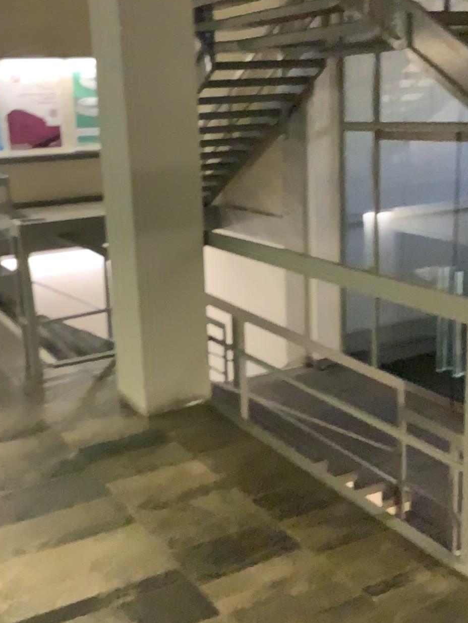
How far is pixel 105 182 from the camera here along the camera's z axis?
4000 millimetres

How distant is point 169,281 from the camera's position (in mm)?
3921

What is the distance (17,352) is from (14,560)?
82.1 inches

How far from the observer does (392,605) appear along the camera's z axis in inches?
98.2

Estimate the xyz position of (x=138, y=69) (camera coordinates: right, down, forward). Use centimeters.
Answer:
(-44, -111, 368)

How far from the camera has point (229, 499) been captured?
125 inches

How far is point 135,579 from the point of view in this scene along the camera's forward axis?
2.67 metres

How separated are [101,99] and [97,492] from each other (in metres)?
1.82

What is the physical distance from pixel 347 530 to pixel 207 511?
53 centimetres

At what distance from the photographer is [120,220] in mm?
3965

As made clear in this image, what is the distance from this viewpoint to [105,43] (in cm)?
371

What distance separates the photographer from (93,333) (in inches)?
190

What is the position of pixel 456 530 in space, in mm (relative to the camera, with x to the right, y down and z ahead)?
(726, 713, 2682)

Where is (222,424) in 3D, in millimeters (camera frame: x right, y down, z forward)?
(-57, 543, 3913)

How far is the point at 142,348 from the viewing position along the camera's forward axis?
3.99m
